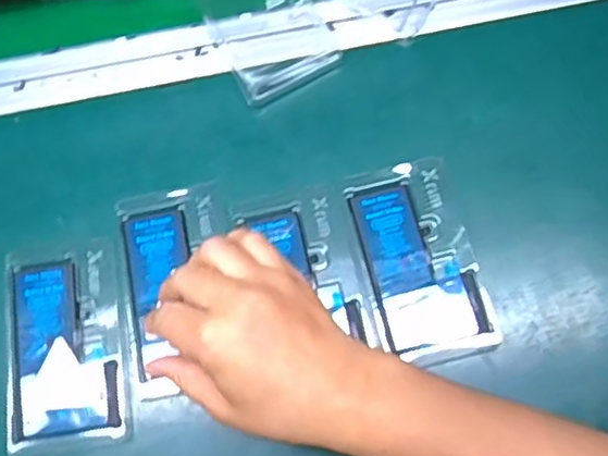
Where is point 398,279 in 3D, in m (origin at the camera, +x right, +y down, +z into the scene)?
(0.060, 0.032, 0.431)

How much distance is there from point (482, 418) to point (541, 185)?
0.177 meters

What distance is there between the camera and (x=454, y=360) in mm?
426

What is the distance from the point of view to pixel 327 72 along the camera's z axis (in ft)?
1.526

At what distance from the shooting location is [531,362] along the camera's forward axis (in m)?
0.422

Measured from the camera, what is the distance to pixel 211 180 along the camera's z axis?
44.6 centimetres

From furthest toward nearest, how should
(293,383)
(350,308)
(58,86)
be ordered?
(58,86) > (350,308) > (293,383)

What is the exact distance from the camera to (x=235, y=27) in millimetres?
489

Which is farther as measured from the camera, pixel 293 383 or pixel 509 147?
pixel 509 147

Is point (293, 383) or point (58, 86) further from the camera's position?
point (58, 86)

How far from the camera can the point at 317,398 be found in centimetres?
33.3

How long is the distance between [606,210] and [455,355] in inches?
5.64

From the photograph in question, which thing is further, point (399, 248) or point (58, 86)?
point (58, 86)

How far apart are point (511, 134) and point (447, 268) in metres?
0.108

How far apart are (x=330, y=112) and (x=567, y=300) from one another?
0.196m

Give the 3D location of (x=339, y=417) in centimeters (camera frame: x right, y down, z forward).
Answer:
(1.7, 9.2, 33.5)

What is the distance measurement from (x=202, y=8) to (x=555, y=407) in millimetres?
362

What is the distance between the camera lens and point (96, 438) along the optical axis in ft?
1.348

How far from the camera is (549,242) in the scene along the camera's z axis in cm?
44.3

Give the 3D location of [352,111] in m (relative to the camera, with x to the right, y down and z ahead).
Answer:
(0.034, -0.081, 0.465)

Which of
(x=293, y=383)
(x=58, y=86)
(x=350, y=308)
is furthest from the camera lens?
(x=58, y=86)

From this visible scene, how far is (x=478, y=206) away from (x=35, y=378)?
0.301m

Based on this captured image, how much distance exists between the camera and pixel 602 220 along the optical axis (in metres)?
0.453
